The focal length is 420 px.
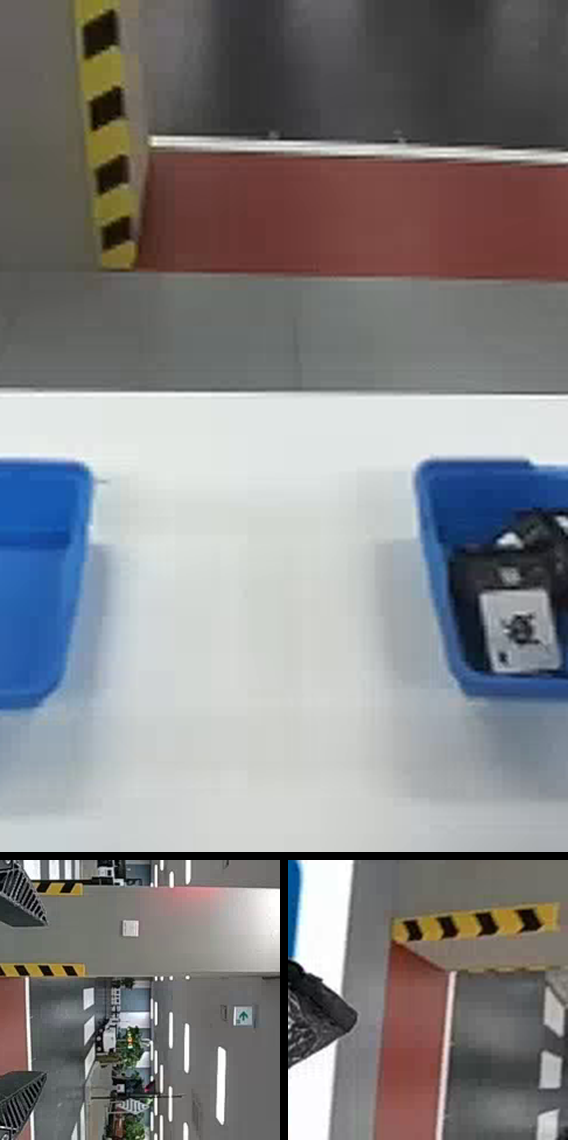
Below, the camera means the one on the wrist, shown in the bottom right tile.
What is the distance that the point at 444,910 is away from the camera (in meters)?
2.081

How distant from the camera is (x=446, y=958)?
8.395 ft

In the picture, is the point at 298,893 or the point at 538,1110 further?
the point at 538,1110

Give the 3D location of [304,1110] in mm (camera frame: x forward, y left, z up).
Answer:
(492, 153, -136)

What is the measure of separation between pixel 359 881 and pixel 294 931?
5.389 feet

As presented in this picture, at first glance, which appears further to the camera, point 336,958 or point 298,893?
point 336,958

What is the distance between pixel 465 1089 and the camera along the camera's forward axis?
352.9 cm

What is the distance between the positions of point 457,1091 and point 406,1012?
1.140m

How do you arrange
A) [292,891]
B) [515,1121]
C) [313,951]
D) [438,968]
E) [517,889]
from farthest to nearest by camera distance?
[515,1121], [438,968], [517,889], [313,951], [292,891]

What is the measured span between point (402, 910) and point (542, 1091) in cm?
504.1

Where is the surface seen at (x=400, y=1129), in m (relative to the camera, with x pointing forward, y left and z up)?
(2.477, 0.171, -0.785)

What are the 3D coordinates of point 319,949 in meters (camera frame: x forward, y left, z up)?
(0.511, 0.136, 0.063)

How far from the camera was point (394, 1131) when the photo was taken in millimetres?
2410

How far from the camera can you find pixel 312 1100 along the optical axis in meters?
0.506

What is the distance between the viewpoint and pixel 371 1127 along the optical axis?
2.087 metres

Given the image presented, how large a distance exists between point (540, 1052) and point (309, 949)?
6107 millimetres

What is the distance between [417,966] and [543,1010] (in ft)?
13.638

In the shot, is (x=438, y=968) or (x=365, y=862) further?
(x=438, y=968)

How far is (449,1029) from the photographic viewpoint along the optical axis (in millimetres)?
3148

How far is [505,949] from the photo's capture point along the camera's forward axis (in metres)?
2.266

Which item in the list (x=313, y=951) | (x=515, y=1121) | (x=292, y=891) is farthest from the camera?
(x=515, y=1121)

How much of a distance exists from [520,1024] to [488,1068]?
4.102 ft

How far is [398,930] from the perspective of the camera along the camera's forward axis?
2195 mm
